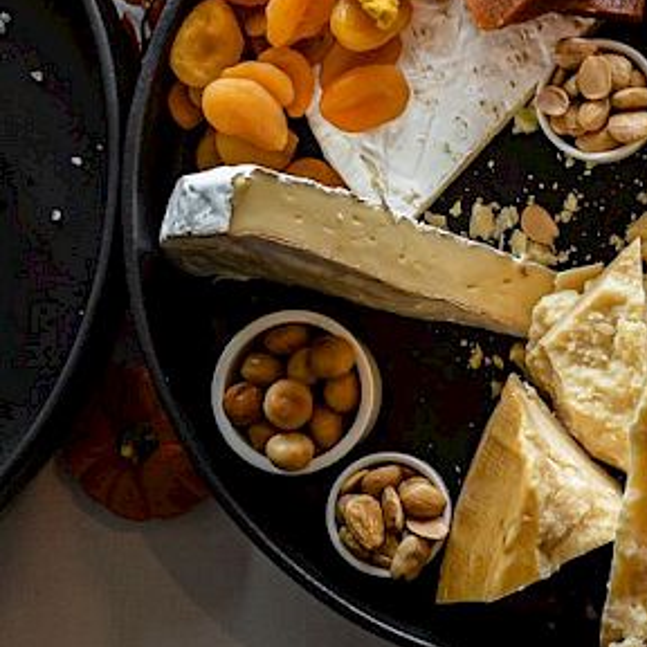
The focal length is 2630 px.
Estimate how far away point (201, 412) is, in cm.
108.9
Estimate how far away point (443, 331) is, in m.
1.109
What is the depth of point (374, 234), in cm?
107.0
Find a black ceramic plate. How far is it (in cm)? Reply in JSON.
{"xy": [612, 192], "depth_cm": 111.2}
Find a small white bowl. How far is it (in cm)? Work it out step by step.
Location: (360, 412)
Edge pixels: (212, 380), (380, 401)
Span in pixels = √((380 - 212)² + (401 - 380)²) = 169 px
Physical span ≈ 7.0 cm
Distance from the camera = focal length · physical span / span in pixels = 2630 · 7.0 / 169 = 108.9 cm
